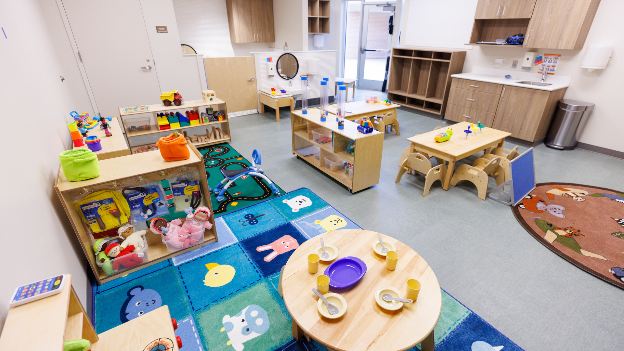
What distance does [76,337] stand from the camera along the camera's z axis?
110 cm

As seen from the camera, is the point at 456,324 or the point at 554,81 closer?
the point at 456,324

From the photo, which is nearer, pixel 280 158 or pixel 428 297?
pixel 428 297

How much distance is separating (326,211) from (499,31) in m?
4.63

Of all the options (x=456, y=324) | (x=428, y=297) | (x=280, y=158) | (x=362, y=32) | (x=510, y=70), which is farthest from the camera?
(x=362, y=32)

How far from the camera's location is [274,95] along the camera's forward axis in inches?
227

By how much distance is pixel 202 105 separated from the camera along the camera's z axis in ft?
14.2

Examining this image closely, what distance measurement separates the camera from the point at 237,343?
5.73 feet

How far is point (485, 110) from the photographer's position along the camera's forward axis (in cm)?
489

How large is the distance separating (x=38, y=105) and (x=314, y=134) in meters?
2.66

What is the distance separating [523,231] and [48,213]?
3.72 m

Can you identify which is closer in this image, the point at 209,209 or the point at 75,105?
the point at 209,209

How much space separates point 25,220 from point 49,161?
2.96 ft

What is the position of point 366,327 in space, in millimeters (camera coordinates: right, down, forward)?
(246, 691, 1306)

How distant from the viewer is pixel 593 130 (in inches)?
172

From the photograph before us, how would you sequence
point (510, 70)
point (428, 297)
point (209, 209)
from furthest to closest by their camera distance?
1. point (510, 70)
2. point (209, 209)
3. point (428, 297)

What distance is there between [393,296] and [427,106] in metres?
5.89

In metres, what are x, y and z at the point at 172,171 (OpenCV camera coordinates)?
(-1.13, -0.03, 2.33)

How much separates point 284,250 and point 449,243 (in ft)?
4.79

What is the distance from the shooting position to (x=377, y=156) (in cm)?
321

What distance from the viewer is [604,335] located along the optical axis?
1.79 metres

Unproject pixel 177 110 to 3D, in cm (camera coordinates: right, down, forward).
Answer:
(-251, -120, 536)

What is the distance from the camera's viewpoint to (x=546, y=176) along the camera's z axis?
3.66 meters
